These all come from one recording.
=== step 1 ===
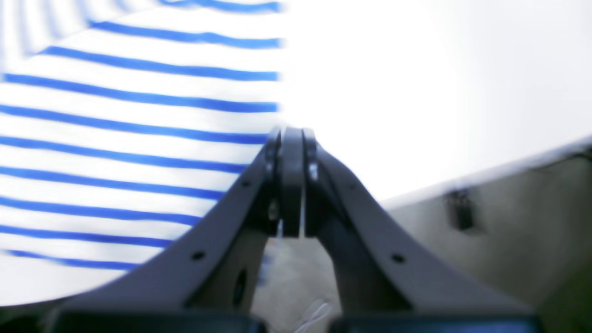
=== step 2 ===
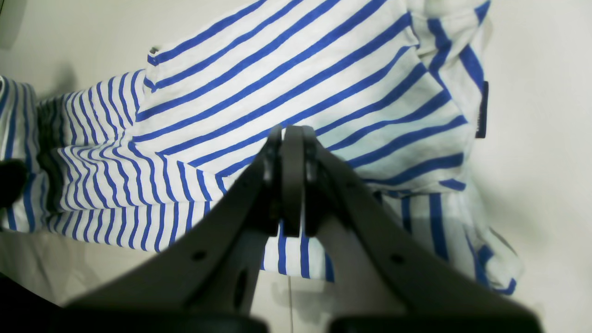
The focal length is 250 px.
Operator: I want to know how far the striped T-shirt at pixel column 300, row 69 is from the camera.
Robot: Approximately 7.4 inches.
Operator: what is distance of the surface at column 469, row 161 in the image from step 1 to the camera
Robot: Approximately 7.0 inches.
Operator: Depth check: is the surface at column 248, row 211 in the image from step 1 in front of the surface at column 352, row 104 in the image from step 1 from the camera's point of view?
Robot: Yes.
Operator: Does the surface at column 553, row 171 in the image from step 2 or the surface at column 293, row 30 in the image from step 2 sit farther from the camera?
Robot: The surface at column 293, row 30 in the image from step 2.
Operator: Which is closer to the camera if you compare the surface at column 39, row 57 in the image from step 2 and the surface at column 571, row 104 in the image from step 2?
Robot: The surface at column 571, row 104 in the image from step 2.
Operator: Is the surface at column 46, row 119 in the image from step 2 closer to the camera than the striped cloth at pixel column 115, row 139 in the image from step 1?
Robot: No.
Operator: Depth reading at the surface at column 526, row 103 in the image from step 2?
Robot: Approximately 5.7 inches.
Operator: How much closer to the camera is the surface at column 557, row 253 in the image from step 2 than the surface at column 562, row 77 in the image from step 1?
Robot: 1.6 inches.
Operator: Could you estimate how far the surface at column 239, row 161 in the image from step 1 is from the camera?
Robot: Approximately 6.1 inches.
